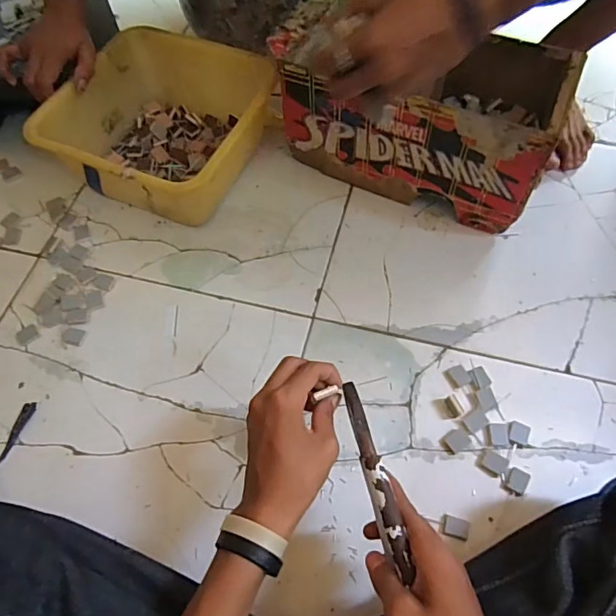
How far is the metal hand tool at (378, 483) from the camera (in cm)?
41.0
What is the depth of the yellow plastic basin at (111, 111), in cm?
71.8
